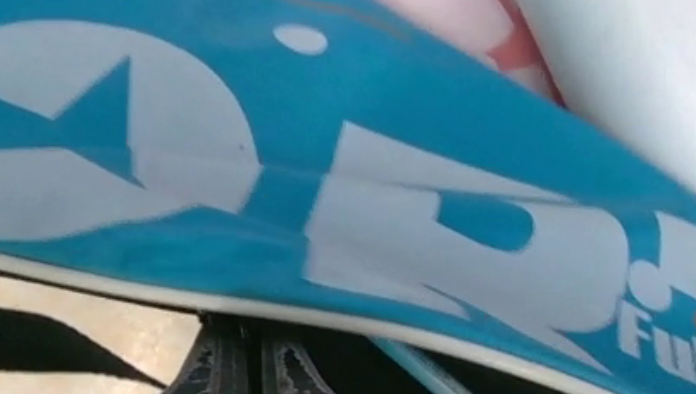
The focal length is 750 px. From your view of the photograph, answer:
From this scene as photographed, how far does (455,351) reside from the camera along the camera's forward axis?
0.13 metres

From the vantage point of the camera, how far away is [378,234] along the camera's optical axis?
0.18 meters

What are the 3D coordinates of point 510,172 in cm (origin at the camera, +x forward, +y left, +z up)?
(21.8, -4.6, 0.7)

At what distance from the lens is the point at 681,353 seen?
189 millimetres

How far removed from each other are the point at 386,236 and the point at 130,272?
7.2cm

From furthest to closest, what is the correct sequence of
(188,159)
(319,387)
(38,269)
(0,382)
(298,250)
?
(0,382)
(188,159)
(298,250)
(38,269)
(319,387)

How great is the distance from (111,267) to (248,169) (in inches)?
2.50

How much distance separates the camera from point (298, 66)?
0.21m

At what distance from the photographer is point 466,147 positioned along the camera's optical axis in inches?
8.58

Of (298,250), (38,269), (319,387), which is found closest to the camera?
(319,387)

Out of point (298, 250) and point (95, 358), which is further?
point (95, 358)

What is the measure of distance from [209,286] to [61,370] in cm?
22.7

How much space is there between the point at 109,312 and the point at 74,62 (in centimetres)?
16.1

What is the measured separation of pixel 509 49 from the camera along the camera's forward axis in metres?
0.29

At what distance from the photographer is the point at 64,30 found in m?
0.19

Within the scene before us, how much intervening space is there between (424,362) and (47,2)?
0.14 metres

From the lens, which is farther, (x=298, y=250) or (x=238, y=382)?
(x=298, y=250)

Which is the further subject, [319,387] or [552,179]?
[552,179]

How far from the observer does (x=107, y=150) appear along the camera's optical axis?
172 mm

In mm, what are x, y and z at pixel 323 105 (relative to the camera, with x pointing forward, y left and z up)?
(208, 7, 25)

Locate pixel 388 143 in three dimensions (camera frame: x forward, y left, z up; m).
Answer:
(0.208, -0.011, 0.015)

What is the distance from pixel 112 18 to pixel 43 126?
4.4 centimetres

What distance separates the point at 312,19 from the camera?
231mm
